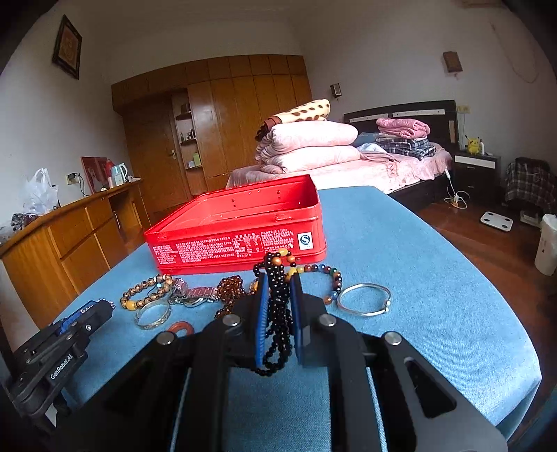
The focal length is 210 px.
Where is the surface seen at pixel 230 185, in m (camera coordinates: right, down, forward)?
(-0.556, -0.493, 2.413)

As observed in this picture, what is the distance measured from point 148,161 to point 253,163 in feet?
6.51

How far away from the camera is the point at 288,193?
448mm

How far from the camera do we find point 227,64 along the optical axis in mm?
2857

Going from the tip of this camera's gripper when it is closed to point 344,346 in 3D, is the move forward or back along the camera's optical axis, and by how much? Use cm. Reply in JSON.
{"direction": "back", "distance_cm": 6.9}

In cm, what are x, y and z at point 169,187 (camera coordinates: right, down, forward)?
(-202.3, -74.7, 354.5)

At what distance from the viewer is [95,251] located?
81.1 cm

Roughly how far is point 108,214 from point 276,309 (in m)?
1.49

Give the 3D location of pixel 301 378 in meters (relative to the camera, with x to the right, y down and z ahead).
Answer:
(0.015, 0.100, 0.117)

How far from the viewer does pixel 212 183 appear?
3.41 m

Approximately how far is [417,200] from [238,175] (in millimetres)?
1690

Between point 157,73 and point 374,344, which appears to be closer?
point 374,344

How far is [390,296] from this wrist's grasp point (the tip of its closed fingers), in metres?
0.10

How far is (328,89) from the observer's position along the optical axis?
3141 mm

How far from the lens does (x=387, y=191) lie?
1279 millimetres

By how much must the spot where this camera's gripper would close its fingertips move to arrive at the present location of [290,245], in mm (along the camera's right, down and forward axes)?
(12, -17, 113)

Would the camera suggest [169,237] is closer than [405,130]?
Yes

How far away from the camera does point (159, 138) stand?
322.7 centimetres

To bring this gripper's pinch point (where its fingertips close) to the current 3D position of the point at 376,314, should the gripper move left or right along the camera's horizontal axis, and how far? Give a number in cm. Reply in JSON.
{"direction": "right", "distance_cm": 7.9}

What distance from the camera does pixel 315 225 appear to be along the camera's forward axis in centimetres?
23.3

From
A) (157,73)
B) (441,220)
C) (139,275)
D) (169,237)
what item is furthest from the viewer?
(157,73)

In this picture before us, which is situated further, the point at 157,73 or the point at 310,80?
the point at 310,80

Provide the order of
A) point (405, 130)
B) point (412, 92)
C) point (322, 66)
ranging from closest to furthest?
point (405, 130) < point (412, 92) < point (322, 66)

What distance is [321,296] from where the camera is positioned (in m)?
0.19

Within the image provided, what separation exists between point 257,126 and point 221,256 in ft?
11.96

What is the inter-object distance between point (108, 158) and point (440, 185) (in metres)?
3.93

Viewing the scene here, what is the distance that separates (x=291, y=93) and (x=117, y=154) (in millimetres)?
3247
